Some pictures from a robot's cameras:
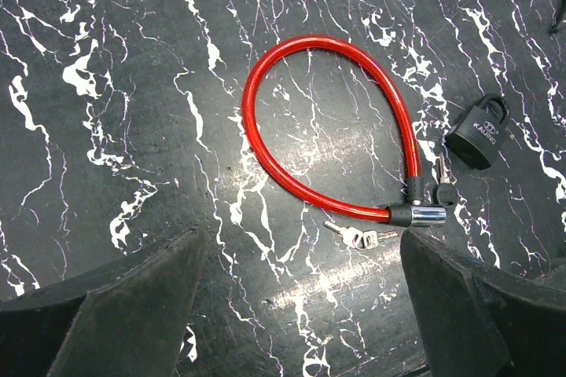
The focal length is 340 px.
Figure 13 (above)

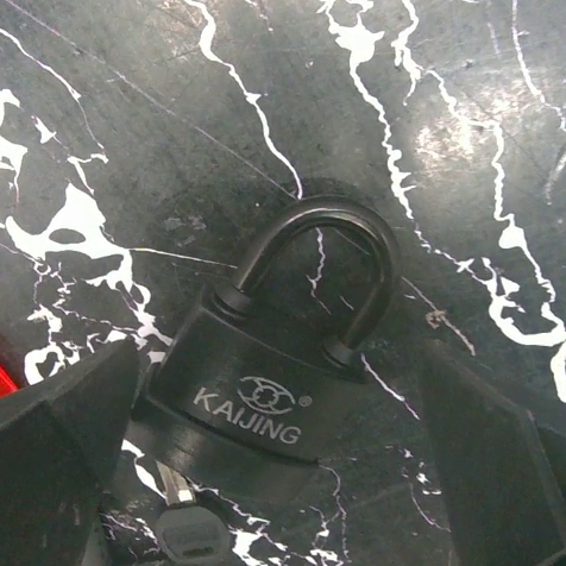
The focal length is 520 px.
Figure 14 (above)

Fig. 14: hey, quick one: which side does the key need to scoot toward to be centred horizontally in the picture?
right
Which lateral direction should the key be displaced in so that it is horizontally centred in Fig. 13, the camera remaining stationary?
left
